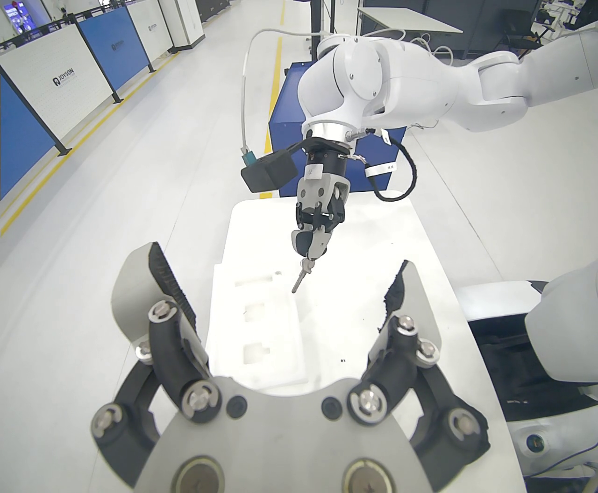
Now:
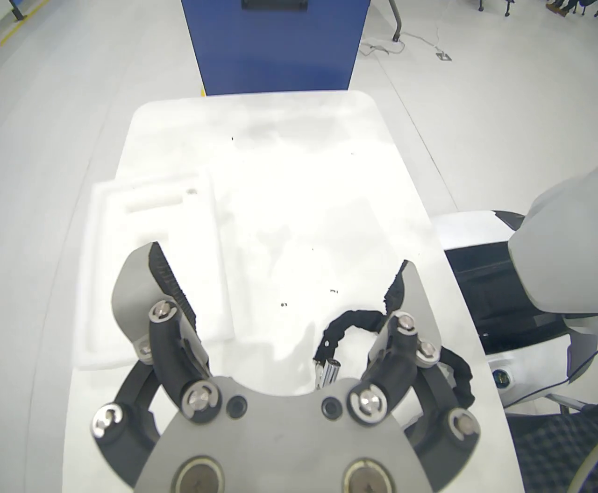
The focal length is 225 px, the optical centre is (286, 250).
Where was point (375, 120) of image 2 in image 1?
[410, 215]
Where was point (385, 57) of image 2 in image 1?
[420, 132]
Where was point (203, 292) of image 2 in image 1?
[289, 347]
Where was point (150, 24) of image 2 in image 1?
[222, 115]
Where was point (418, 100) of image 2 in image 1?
[453, 169]
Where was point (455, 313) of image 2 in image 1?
[478, 378]
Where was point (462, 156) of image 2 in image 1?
[502, 221]
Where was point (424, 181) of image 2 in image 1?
[463, 246]
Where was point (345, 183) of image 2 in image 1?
[387, 268]
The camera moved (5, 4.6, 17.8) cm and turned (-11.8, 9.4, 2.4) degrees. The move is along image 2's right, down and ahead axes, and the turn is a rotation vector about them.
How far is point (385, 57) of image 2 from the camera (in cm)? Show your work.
Match in image 1: (420, 132)
Lens distortion: too large to triangulate
Depth by eye ≈ 181.7 cm
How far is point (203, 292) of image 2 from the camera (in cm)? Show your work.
Match in image 1: (289, 347)
Lens distortion: small
With the camera's turn undone = (289, 347) rotated by (11.8, -9.4, -2.4) degrees = (256, 297)
Shift in x = 256 - 203 = 53 px
Pixels from centre = 256 - 286 = -30 px
Depth = (focal length × move right - pixels from centre × move ahead) / shift = (225 × 5 - (-30) × 17.8) / 53 = (1125 - (-534)) / 53 = 1659 / 53 = 31.3 cm
